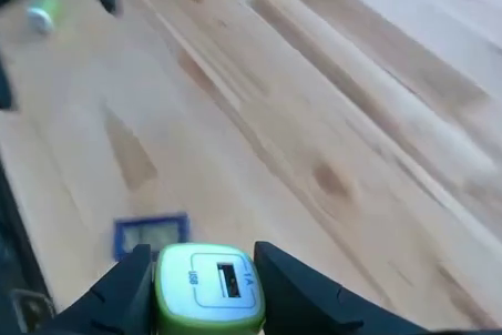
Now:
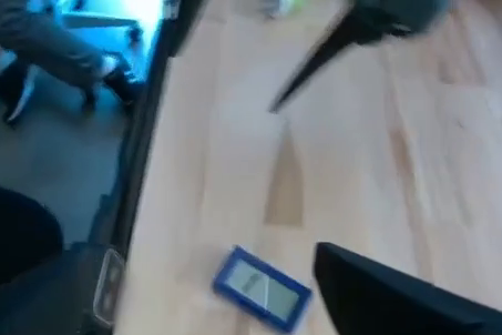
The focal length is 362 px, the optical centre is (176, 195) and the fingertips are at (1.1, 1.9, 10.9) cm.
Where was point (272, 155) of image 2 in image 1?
[104, 134]
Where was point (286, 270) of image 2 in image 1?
[164, 211]
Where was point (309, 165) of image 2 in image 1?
[136, 125]
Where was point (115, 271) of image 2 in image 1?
[34, 303]
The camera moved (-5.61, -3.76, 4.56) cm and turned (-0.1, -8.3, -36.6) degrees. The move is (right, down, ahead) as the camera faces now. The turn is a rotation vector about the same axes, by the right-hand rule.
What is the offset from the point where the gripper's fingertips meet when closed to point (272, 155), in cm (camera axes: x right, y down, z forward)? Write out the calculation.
Match in image 1: (104, 134)
Lens distortion: small
Corrected for the turn = (104, 134) rotated by (0.1, 8.3, 36.6) degrees = (204, 119)
Disparity in x = 204 - 272 = -68 px
Pixels from centre = 204 - 176 = 28 px
Depth = (focal length × move right - pixels from centre × move ahead) / disparity = (362 × (-5.61) - 28 × 4.56) / (-68) = (-2030.82 - 127.68) / (-68) = -2158.5 / (-68) = 31.7 cm
Right of the camera = (x - centre x) × depth / focal length = (272 - 176) × 31.7 / 362 = 8.4 cm
Down from the camera = (y - centre y) × depth / focal length = (155 - 195) × 31.7 / 362 = -3.5 cm
Offset = (right, down, depth) - fingertips = (8.4, -3.5, 31.7) - (1.1, 1.9, 10.9) = (7.3, -5.4, 20.8) cm
Between the fingers? no
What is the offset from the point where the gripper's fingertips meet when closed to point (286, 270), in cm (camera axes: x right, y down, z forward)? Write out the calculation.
Match in image 1: (164, 211)
Lens distortion: small
Corrected for the turn = (164, 211) rotated by (0.1, 8.3, 36.6) degrees = (206, 216)
Disparity in x = 206 - 286 = -80 px
Pixels from centre = 206 - 176 = 30 px
Depth = (focal length × move right - pixels from centre × move ahead) / disparity = (362 × (-5.61) - 30 × 4.56) / (-80) = (-2030.82 - 136.8) / (-80) = -2167.62 / (-80) = 27.1 cm
Right of the camera = (x - centre x) × depth / focal length = (286 - 176) × 27.1 / 362 = 8.2 cm
Down from the camera = (y - centre y) × depth / focal length = (270 - 195) × 27.1 / 362 = 5.6 cm
Offset = (right, down, depth) - fingertips = (8.2, 5.6, 27.1) - (1.1, 1.9, 10.9) = (7.1, 3.7, 16.2) cm
Between the fingers? no
